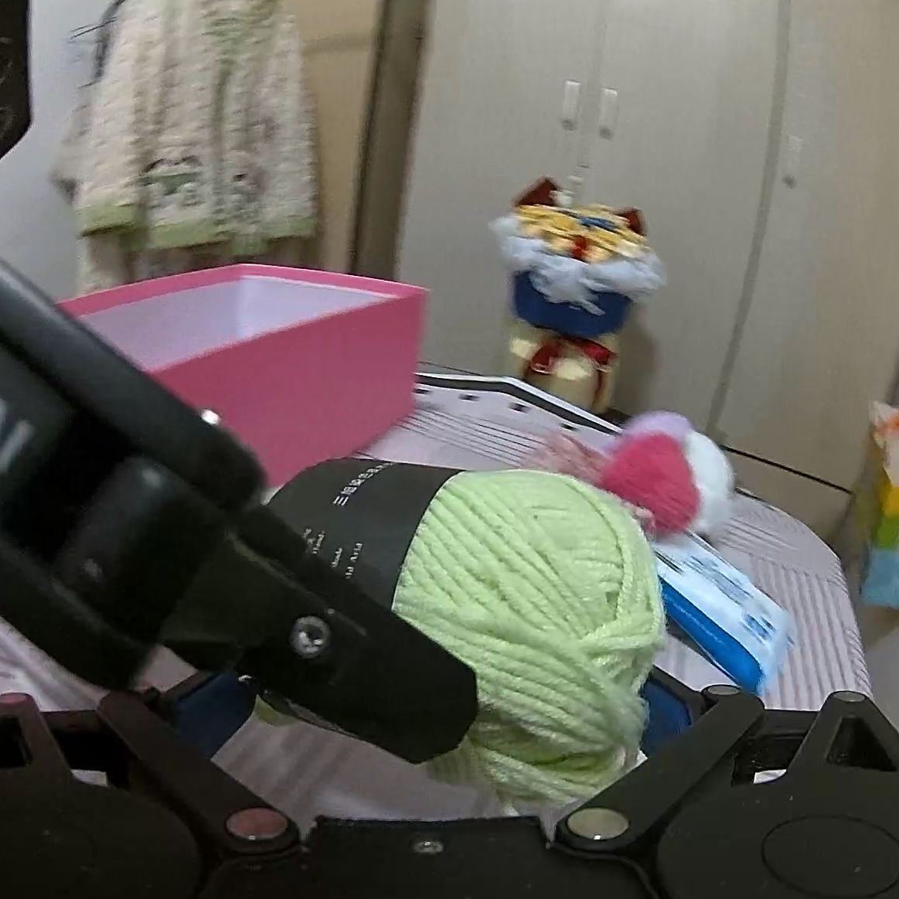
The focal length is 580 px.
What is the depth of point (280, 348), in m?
0.291
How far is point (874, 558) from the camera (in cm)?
59.8
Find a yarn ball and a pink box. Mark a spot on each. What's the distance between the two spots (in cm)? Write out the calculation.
Yarn ball: at (530, 573), depth ≈ 10.0 cm
Pink box: at (302, 360), depth ≈ 31.6 cm
Difference across the image ≈ 13.7 cm
Depth difference = 31.6 - 10.0 = 21.6 cm
Total distance = √(difference across the image² + depth difference²) = √(13.7² + 21.6²) = 25.6 cm
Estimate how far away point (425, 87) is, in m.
0.914
